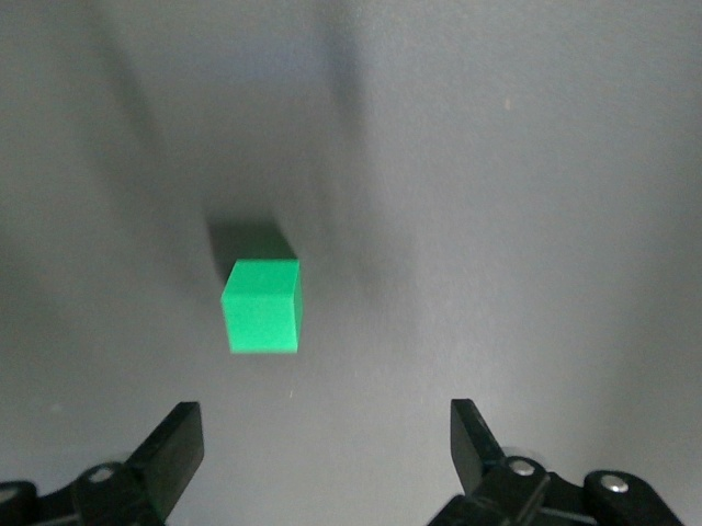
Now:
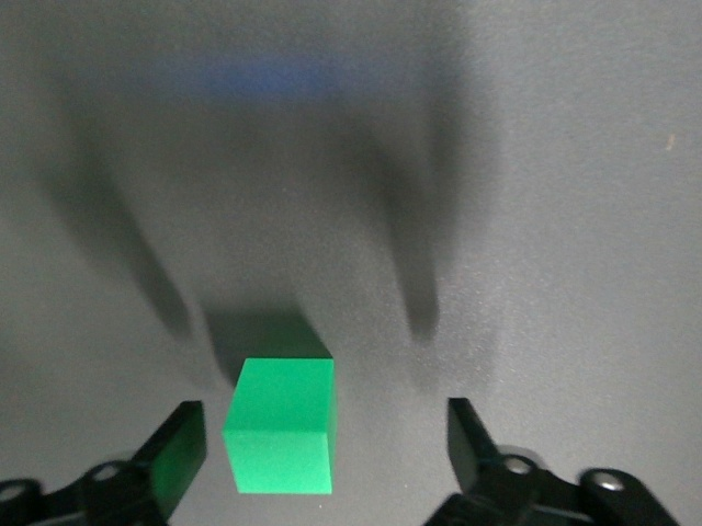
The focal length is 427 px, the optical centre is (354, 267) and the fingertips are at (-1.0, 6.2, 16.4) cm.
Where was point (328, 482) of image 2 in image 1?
[294, 341]
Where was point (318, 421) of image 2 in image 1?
[287, 288]
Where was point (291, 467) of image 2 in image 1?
[268, 327]
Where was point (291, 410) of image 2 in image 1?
[268, 285]
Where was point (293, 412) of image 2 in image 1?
[270, 286]
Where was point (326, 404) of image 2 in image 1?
[293, 283]
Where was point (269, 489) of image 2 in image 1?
[252, 346]
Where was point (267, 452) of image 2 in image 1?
[252, 313]
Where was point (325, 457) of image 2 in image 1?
[292, 318]
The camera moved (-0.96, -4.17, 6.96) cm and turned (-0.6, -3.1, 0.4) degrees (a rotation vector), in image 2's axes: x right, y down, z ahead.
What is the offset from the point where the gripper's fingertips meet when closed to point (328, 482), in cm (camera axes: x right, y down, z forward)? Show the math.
Match in image 1: (294, 341)
Lens distortion: small
With the camera's turn undone = (294, 341) rotated by (0.6, 3.1, -0.4) degrees = (318, 336)
Disparity in y = 336 - 482 = -146 px
Pixels from centre = 336 - 267 = 69 px
Depth = (focal length * move down - pixels from centre * move ahead) / disparity = (427 * (-4.17) - 69 * 6.96) / (-146) = (-1780.59 - 480.24) / (-146) = -2260.83 / (-146) = 15.5 cm
Right of the camera = (x - centre x) * depth / focal length = (328 - 354) * 15.5 / 427 = -0.9 cm
Down from the camera = (y - centre y) * depth / focal length = (482 - 267) * 15.5 / 427 = 7.8 cm
Offset = (right, down, depth) - fingertips = (-0.9, 7.8, 15.5) - (-1.0, 6.2, 16.4) = (0.1, 1.6, -0.9) cm
Between the fingers? maybe
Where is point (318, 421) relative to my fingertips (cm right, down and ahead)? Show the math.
Match in image 1: (287, 288)
Lens distortion: small
With the camera's turn undone = (287, 288) rotated by (0.6, 3.1, -0.4) degrees = (311, 284)
Disparity in y = 284 - 421 = -137 px
Pixels from centre = 284 - 267 = 17 px
Depth = (focal length * move down - pixels from centre * move ahead) / disparity = (427 * (-4.17) - 17 * 6.96) / (-137) = (-1780.59 - 118.32) / (-137) = -1898.91 / (-137) = 13.9 cm
Right of the camera = (x - centre x) * depth / focal length = (318 - 354) * 13.9 / 427 = -1.2 cm
Down from the camera = (y - centre y) * depth / focal length = (421 - 267) * 13.9 / 427 = 5.0 cm
Offset = (right, down, depth) - fingertips = (-1.2, 5.0, 13.9) - (-1.0, 6.2, 16.4) = (-0.2, -1.2, -2.5) cm
Between the fingers? maybe
